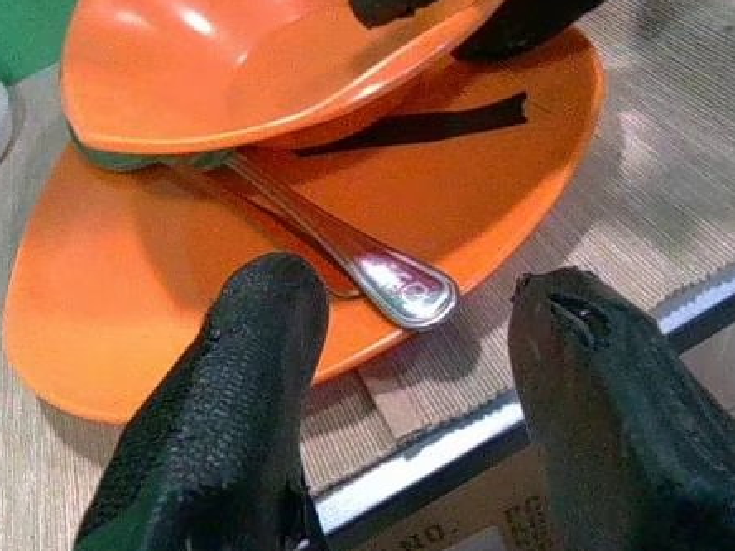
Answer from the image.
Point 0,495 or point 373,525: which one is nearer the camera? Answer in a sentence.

It looks like point 373,525 is nearer.

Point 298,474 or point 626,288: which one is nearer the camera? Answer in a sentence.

It looks like point 298,474 is nearer.

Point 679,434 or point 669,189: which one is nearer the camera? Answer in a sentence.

It looks like point 679,434 is nearer.

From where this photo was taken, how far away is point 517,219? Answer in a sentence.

It's roughly 20.2 centimeters from the lens.

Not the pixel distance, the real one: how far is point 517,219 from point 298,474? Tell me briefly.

Roughly 13.8 centimeters in a straight line.

